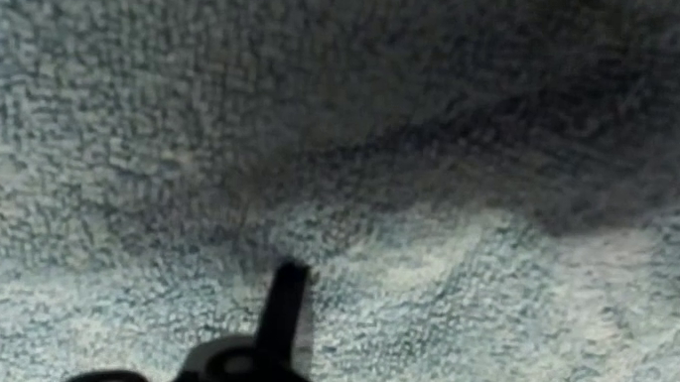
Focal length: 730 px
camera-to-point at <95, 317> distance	16.8 cm
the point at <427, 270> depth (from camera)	16.0 cm
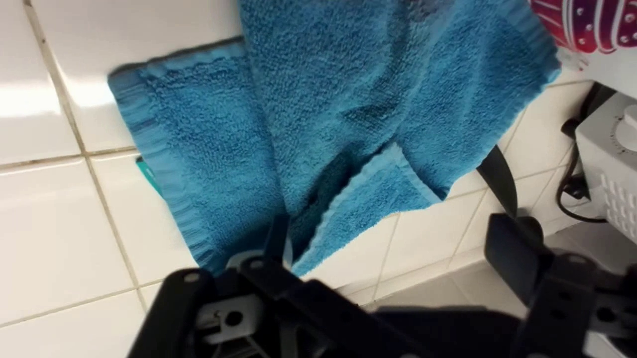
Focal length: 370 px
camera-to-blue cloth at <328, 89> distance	19.1 cm
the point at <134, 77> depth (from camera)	16.9 cm
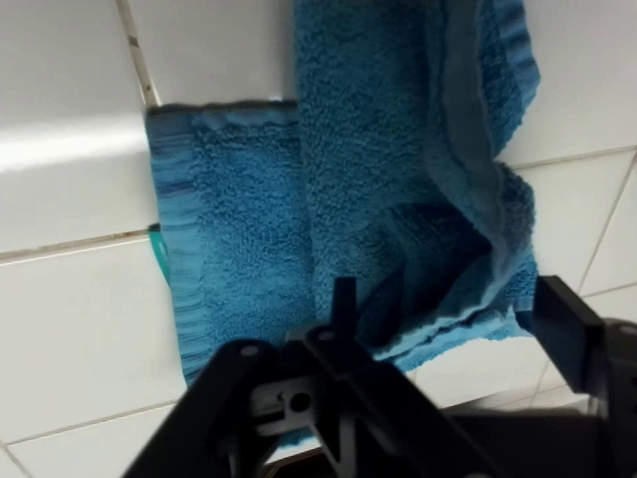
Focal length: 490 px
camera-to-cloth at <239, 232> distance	19.8 cm
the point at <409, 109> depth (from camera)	16.9 cm
